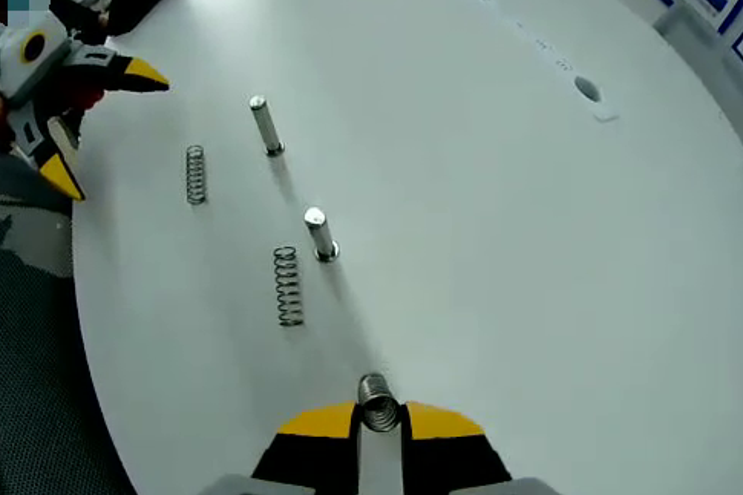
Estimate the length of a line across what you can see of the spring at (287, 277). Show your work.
True size ≈ 5.5 cm
Edges: (285, 246), (291, 326)
Apparent size = √((291 − 285)² + (326 − 246)²) = 80 px
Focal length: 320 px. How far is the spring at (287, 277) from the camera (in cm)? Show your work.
Distance from the camera = focal length × true size ÷ apparent size = 320 × 5.5 ÷ 80 = 22.0 cm
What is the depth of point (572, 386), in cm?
19.8
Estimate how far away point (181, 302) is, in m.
0.20
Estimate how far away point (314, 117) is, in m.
0.26
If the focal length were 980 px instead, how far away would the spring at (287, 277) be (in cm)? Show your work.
Distance from the camera = focal length × true size ÷ apparent size = 980 × 5.5 ÷ 80 = 67.4 cm
